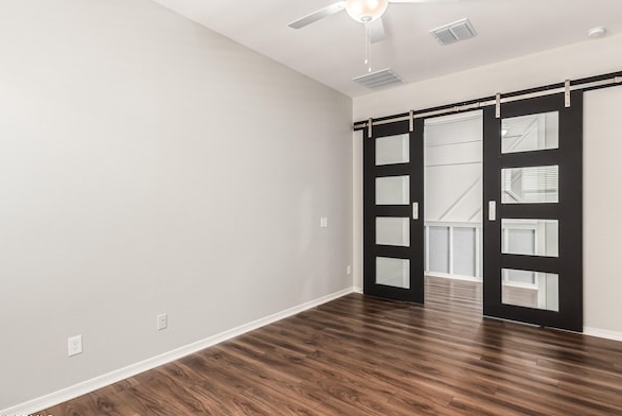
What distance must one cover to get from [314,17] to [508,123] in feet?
8.42

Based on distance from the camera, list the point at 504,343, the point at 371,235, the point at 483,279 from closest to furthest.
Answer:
the point at 504,343
the point at 483,279
the point at 371,235

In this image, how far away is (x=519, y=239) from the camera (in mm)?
3630

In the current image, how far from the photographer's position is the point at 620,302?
311 centimetres

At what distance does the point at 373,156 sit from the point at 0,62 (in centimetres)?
386

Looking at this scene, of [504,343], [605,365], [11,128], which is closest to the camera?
[11,128]

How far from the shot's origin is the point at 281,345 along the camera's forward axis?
10.3 feet

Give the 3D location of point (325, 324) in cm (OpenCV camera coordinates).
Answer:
(16, 127, 368)

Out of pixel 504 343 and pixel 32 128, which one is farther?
pixel 504 343

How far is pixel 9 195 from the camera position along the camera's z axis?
209cm

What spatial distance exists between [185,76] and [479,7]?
252cm

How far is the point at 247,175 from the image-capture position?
353cm

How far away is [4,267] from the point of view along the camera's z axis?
6.82ft

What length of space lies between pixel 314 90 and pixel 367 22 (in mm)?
2171

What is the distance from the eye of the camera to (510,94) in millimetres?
3657

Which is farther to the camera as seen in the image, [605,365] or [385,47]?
[385,47]

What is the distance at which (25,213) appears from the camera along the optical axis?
2.15 meters

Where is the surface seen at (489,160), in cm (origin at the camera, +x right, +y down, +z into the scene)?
(201, -53, 379)

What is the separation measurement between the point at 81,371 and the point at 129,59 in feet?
7.50

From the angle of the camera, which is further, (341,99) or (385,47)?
(341,99)

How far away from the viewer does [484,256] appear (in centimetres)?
383

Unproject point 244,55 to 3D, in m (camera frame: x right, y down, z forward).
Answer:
(-0.68, -1.55, 3.49)

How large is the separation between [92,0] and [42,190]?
4.50 feet
